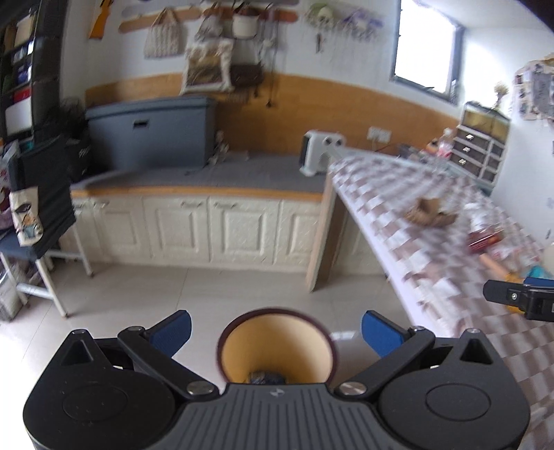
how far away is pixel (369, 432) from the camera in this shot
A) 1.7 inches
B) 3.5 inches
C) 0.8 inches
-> A
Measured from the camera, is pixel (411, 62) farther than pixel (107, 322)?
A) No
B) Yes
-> B
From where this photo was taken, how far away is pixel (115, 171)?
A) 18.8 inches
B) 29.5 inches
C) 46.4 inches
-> C
